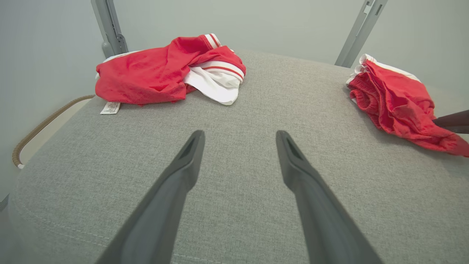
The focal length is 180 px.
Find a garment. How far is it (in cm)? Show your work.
Position in the image: (152, 75)
Opposite edges: (96, 68), (245, 69)
Apparent span = sqrt((245 - 96)^2 + (69 - 68)^2) = 149 px
Real span: about 24.0 cm
Depth = focal length * real span / apparent span = 180 * 24.0 / 149 = 29.0 cm
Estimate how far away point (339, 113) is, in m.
0.30
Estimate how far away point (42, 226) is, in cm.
16.7
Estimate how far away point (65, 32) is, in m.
0.52
